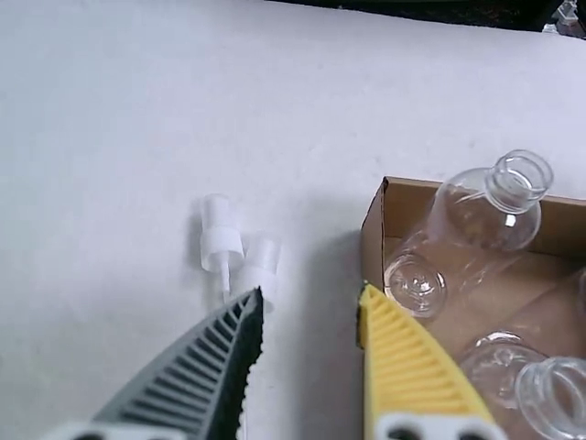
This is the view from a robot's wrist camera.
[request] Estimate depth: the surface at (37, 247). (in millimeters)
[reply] Approximately 228 mm.
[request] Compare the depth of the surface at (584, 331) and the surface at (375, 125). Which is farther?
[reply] The surface at (375, 125).
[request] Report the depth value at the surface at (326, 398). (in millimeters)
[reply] Approximately 211 mm.
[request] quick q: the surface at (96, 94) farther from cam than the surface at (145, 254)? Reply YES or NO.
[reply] YES.
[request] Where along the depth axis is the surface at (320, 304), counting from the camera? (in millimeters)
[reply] Approximately 233 mm.
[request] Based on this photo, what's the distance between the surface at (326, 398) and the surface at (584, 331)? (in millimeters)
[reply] Approximately 156 mm.
